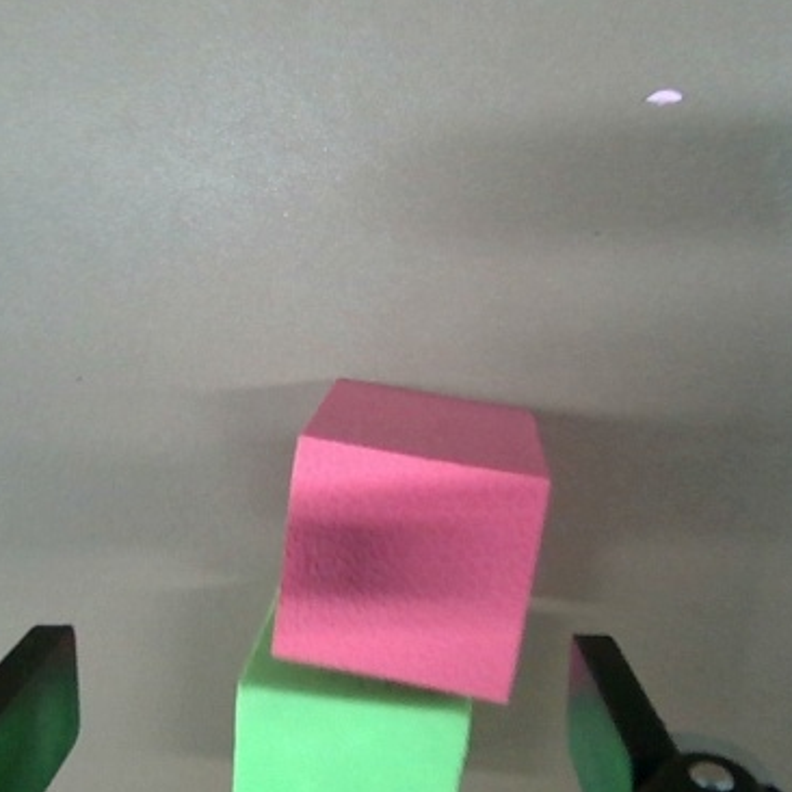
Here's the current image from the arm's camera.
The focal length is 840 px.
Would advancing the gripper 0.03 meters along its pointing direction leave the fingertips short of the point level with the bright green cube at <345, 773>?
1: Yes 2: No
1
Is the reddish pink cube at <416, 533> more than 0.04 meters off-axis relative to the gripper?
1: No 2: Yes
1
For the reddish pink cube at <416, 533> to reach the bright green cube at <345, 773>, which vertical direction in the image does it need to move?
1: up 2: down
2
